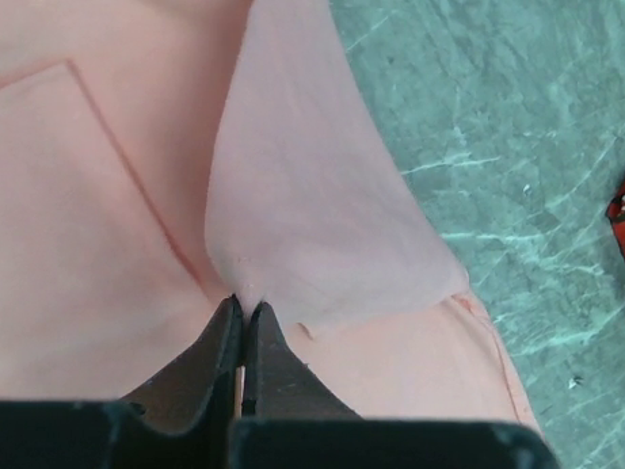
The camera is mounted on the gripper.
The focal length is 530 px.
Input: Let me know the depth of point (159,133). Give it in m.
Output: 0.232 m
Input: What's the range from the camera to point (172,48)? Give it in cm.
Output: 22.4 cm
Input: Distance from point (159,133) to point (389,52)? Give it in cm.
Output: 12.1 cm
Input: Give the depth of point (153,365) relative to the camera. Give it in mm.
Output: 263 mm
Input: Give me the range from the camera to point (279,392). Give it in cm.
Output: 8.3 cm
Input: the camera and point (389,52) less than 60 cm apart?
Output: yes
